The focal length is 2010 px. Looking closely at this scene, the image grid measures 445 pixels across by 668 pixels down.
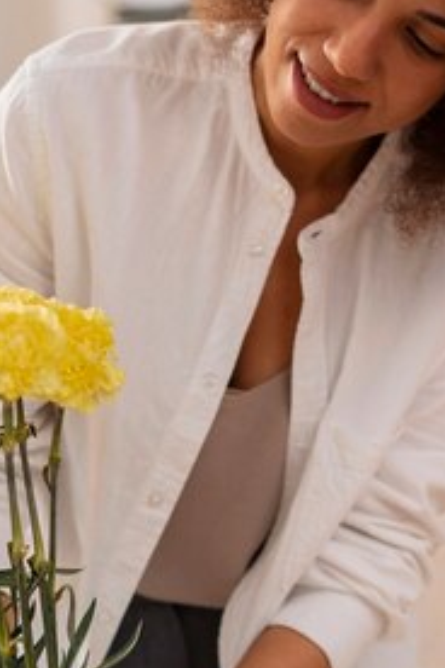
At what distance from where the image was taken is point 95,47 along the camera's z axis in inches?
62.0

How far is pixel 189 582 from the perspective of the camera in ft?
5.30

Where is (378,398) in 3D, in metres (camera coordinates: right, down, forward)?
(0.12, 0.05, 1.59)

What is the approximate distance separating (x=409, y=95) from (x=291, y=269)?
211 millimetres

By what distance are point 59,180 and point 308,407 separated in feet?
0.88

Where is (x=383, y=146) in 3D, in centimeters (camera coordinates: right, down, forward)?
(13, -15, 164)

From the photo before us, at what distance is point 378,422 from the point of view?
158cm

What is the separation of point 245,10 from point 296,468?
0.36 meters

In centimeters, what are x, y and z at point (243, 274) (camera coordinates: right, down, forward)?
(2, -5, 157)

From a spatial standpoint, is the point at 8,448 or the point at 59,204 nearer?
the point at 8,448

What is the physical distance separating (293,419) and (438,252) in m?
0.18

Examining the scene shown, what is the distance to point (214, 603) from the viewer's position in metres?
1.62

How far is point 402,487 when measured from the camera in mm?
1610

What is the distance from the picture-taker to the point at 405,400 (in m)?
1.59

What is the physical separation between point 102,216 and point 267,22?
204 millimetres

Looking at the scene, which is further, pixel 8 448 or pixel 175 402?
pixel 175 402

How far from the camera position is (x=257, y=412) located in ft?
5.24

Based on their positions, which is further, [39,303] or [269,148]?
[269,148]

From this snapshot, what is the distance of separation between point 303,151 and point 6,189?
25cm

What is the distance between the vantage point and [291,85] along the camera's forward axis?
1.47 meters

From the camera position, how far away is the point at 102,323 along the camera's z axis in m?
1.08
